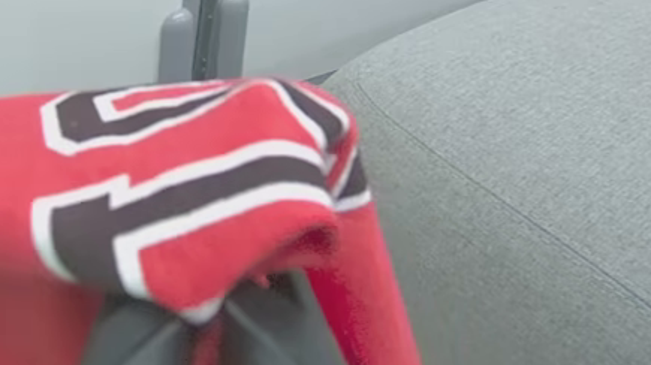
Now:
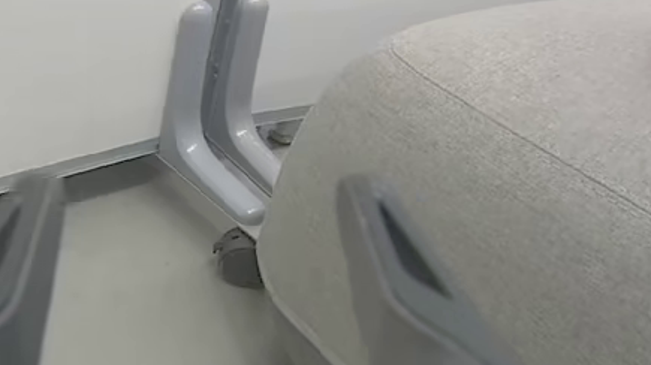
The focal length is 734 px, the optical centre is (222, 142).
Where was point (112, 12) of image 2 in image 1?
[93, 36]
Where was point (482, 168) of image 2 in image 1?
[439, 211]
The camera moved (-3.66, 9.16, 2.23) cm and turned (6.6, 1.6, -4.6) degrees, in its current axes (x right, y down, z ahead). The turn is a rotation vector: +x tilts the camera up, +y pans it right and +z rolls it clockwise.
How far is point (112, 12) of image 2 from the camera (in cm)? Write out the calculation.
Match in image 1: (93, 36)
Lens distortion: small
Without the rotation = (93, 36) rotated by (-6.6, -1.6, 4.6) degrees = (79, 110)
Parallax in y = 110 − 12 = 98 px
Pixels from centre = 110 − 142 = -32 px
Depth = (focal length × move down − pixels from centre × move ahead) / parallax = (734 × 9.16 − (-32) × 2.23) / 98 = (6723.44 − (-71.36)) / 98 = 6794.8 / 98 = 69.3 cm
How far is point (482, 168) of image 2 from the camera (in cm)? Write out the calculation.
Match in image 1: (439, 211)
Lens distortion: small
Without the rotation = (439, 211) rotated by (-6.6, -1.6, 4.6) degrees = (411, 313)
Parallax in y = 313 − 168 = 145 px
Pixels from centre = 313 − 142 = 171 px
Depth = (focal length × move down − pixels from centre × move ahead) / parallax = (734 × 9.16 − 171 × 2.23) / 145 = (6723.44 − 381.33) / 145 = 6342.11 / 145 = 43.7 cm
